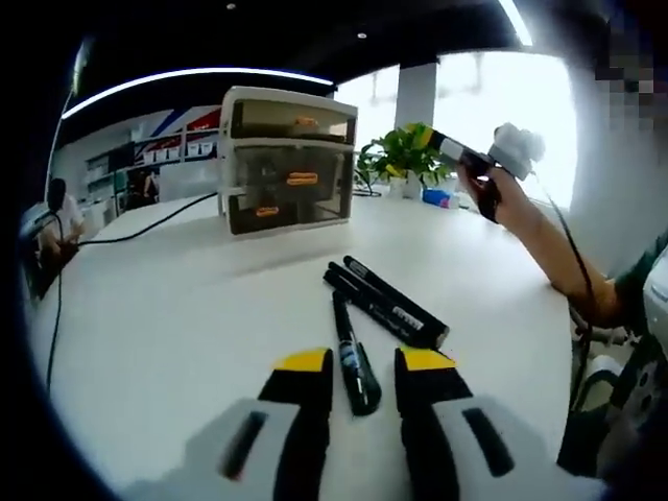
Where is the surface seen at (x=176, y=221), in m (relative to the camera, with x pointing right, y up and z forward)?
(-0.415, 0.084, 0.375)

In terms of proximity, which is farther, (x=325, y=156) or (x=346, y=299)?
(x=325, y=156)

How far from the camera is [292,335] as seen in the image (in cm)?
13.8

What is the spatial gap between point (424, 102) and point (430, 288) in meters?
2.914

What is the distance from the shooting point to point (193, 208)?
1.678 feet

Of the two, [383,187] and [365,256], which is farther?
[383,187]

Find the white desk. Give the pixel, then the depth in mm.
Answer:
(188,313), 136 mm

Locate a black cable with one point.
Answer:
(154, 224)

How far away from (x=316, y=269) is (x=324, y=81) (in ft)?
14.253

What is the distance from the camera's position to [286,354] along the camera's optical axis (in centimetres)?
12.2

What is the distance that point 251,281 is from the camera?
0.196 m

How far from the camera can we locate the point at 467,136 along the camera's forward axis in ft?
6.422

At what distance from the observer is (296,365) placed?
0.092m

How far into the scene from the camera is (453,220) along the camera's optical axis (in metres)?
0.587

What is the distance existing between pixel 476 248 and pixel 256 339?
0.376 metres

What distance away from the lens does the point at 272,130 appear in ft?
0.873

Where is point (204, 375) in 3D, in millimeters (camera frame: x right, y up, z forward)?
(-89, -68, 91)

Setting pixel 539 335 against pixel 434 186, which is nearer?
pixel 539 335

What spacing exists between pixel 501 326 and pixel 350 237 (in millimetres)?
252

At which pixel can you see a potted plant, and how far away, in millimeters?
(402, 151), 850 millimeters
